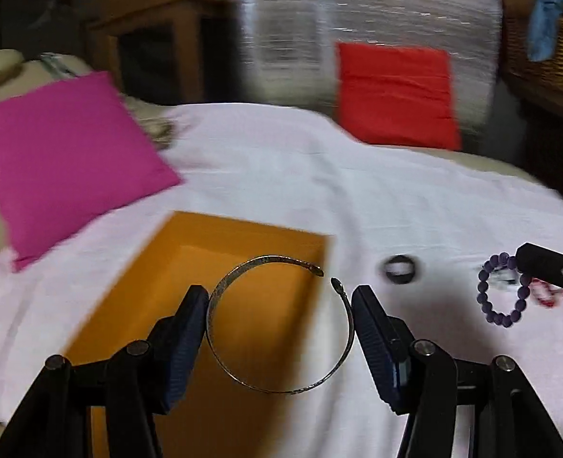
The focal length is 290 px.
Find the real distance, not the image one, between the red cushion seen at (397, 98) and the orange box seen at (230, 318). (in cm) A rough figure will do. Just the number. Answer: 81
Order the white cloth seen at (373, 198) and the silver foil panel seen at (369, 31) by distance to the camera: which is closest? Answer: white cloth
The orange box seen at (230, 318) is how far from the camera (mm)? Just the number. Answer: 298
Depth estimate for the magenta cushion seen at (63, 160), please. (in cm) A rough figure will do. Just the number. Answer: 42
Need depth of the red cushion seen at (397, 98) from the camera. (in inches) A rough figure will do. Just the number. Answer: 31
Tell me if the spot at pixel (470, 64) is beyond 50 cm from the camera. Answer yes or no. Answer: Yes
